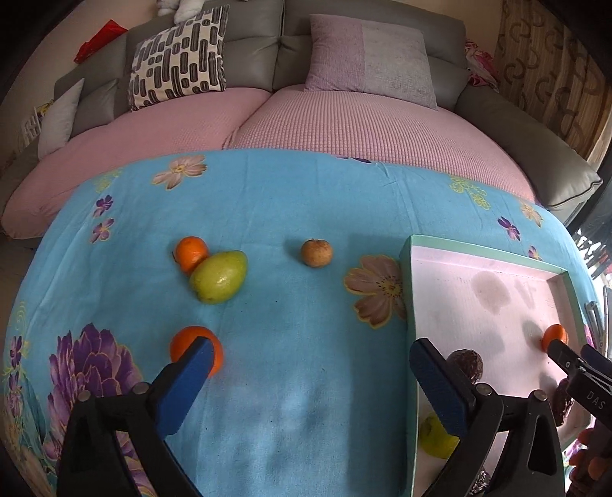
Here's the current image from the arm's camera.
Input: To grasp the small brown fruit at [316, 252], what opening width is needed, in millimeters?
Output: Approximately 27mm.
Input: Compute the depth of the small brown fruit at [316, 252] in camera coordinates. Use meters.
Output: Depth: 0.190m.
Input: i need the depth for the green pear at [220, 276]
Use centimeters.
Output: 16.5cm from the camera.
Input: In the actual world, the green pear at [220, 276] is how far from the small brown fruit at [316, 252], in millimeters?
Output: They're about 78mm apart.
